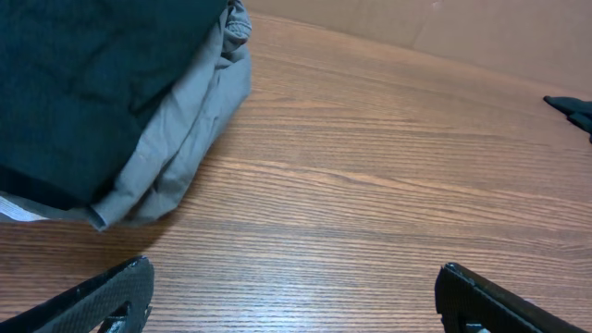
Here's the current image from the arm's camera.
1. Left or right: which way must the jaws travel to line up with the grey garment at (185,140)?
left
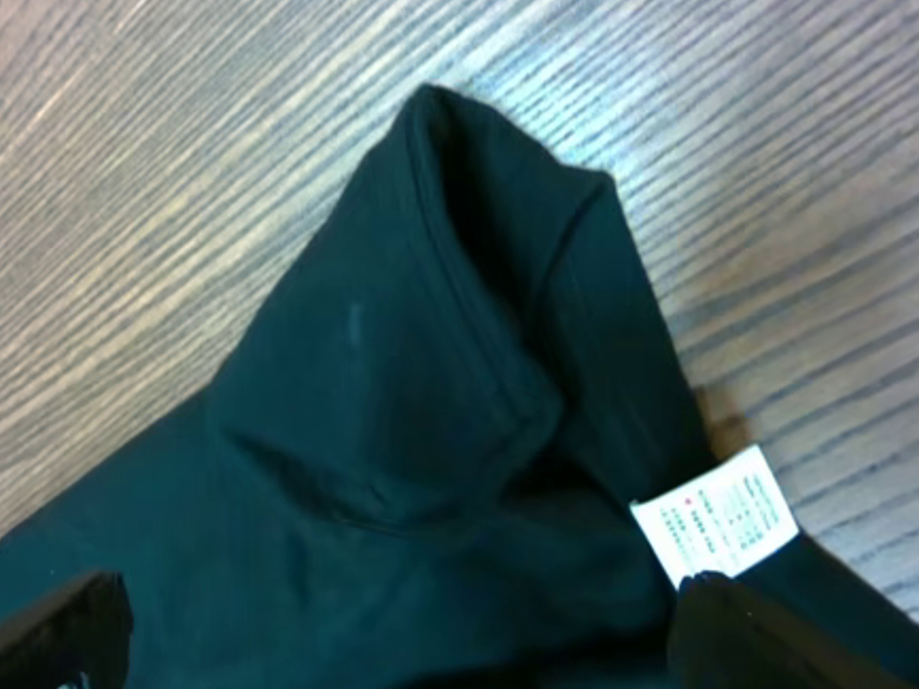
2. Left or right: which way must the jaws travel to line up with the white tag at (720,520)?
right
